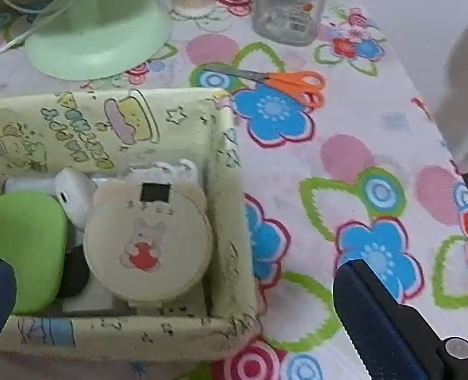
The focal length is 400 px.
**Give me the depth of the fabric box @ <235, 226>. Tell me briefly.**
The fabric box @ <235, 226> sits about 204 mm away.

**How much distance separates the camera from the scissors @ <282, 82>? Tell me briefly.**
I'd say 402 mm.

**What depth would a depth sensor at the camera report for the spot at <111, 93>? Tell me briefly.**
245 mm or so.

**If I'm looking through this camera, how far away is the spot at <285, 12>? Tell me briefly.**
Somewhere near 397 mm.

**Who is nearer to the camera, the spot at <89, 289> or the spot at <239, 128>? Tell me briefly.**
The spot at <89, 289>, by the look of it.

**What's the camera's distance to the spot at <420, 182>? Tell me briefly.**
Approximately 348 mm.

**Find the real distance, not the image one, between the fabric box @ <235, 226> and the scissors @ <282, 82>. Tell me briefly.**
Close to 241 mm.

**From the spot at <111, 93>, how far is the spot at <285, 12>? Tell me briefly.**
Looks like 241 mm.

